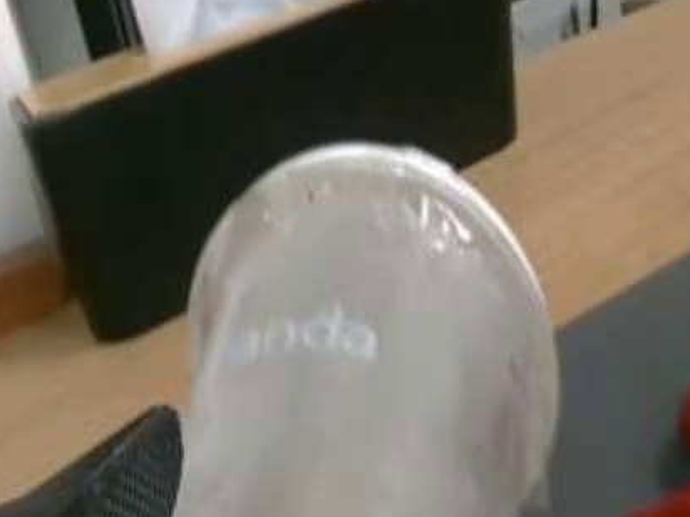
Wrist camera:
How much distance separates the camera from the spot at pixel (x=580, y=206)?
about 36.1 centimeters
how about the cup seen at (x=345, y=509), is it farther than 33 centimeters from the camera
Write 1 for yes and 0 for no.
0
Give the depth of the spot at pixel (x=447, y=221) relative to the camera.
about 16.2 centimeters
